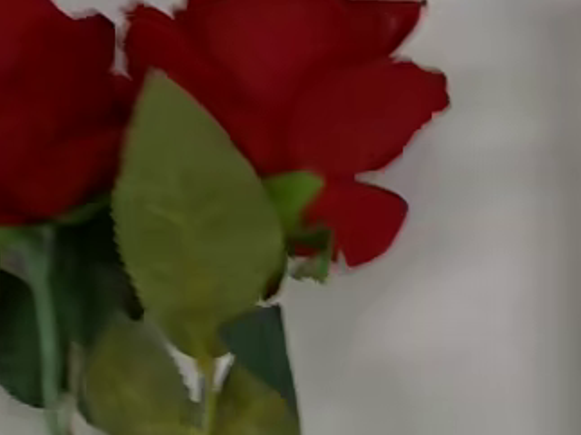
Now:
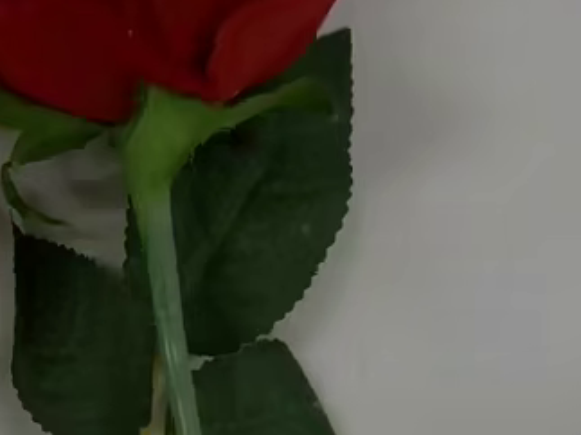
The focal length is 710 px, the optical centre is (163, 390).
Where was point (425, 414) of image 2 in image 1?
hidden
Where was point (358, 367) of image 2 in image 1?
hidden
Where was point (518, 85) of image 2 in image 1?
hidden
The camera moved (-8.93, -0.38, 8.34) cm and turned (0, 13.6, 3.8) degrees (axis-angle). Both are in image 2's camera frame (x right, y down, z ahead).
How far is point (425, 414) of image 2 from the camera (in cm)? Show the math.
Same point in image 1: hidden, so can't triangulate
Depth ≈ 16.4 cm
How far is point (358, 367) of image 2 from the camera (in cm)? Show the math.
Same point in image 1: hidden, so can't triangulate
Depth ≈ 16.2 cm
